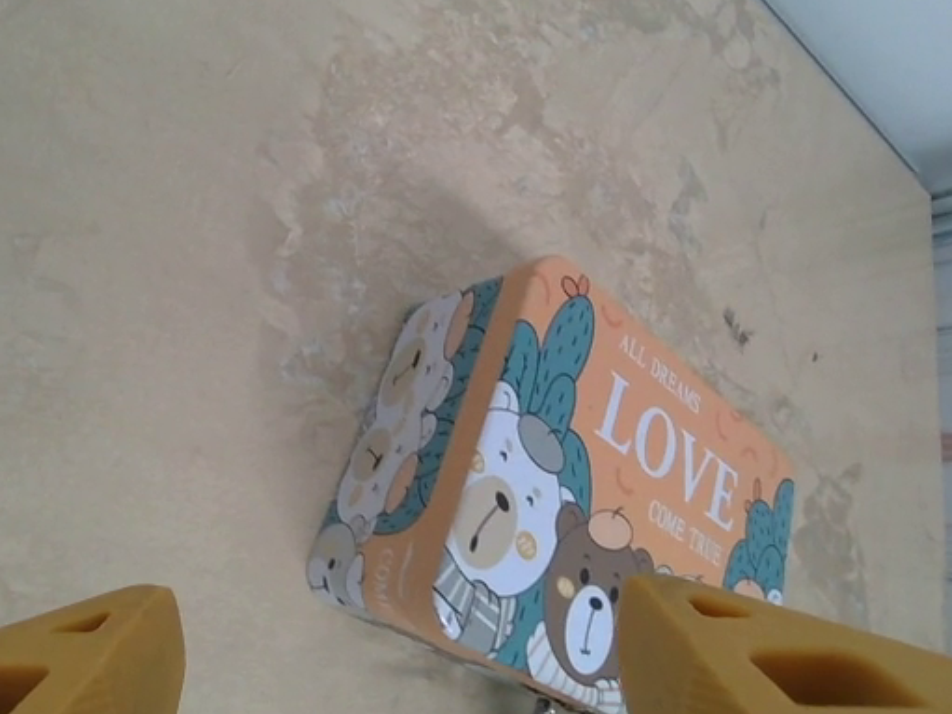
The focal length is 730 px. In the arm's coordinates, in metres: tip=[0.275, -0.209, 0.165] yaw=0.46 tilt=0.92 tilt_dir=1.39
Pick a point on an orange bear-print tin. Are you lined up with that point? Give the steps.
Orange bear-print tin: at (541, 459)
Where the gripper would land if lowered straight down: (80, 568)
Error right in the picture ≈ 0.114 m
Error up in the picture ≈ 0.032 m
Picture right, in the arm's axes = (cos(yaw), sin(yaw)) = (cos(0.46), sin(0.46)) = (0.896, 0.444)
Picture up, in the arm's axes = (-sin(yaw), cos(yaw)) = (-0.444, 0.896)
Move = error right × picture right + error up × picture up = 0.114 × (0.896, 0.444) + 0.032 × (-0.444, 0.896) = (0.088, 0.079) m
Goal = tip + move = (0.275, -0.209) + (0.088, 0.079) = (0.363, -0.130) m
Distance to move = √(0.088² + 0.079²) = 0.118 m
Lined up (within 0.02 m)? 0.118 ≥ 0.02, so no
